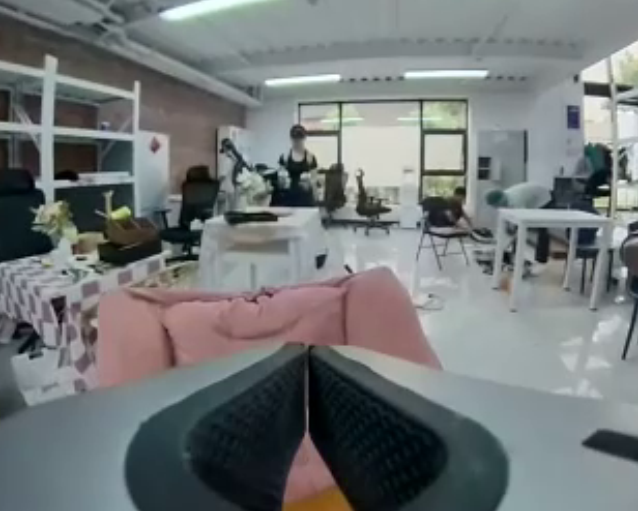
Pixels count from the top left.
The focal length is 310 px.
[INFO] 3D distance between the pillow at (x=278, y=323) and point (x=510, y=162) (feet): 17.4
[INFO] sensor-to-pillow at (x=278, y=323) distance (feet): 2.0
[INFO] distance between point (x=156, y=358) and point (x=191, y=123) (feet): 15.2
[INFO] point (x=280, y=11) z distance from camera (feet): 8.9
